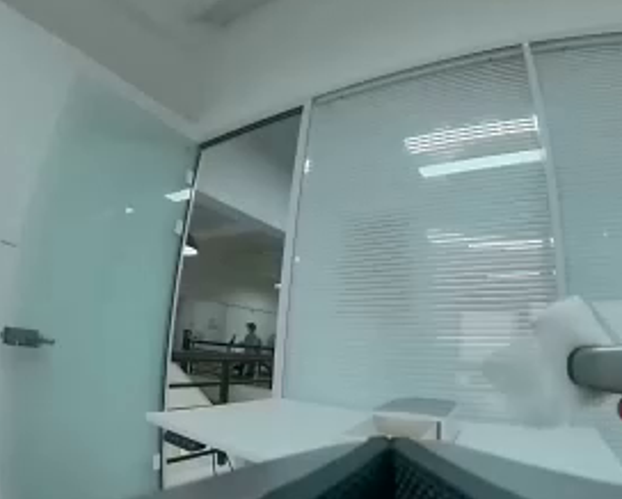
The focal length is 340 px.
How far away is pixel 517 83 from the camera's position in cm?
114.6

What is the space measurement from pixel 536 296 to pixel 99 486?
7.369 ft

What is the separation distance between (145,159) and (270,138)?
764mm

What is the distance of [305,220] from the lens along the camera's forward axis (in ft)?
5.171

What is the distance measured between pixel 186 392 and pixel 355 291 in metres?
2.046

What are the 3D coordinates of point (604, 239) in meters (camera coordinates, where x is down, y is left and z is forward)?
(-0.043, -0.913, 0.841)

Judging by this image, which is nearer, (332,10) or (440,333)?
(440,333)

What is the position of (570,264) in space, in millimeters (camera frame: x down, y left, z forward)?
(41, -808, 889)

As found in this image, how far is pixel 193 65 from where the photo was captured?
240.2 cm

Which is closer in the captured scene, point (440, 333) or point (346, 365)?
point (440, 333)

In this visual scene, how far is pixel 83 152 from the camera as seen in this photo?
1.680 meters

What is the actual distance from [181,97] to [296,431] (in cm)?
228.3

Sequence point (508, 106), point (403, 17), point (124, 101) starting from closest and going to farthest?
point (508, 106) < point (403, 17) < point (124, 101)

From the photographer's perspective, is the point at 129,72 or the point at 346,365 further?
the point at 129,72

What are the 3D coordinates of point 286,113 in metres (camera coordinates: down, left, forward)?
(-0.742, 0.145, 1.851)

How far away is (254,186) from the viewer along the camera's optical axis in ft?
9.477

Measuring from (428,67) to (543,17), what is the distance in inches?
21.85

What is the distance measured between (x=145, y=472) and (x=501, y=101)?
2.616 meters

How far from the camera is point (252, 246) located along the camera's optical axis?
3.122 m

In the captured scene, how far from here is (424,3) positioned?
1491 mm

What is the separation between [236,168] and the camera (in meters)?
2.613

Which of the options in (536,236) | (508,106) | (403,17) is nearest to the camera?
(536,236)

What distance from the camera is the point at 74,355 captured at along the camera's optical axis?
1569 millimetres
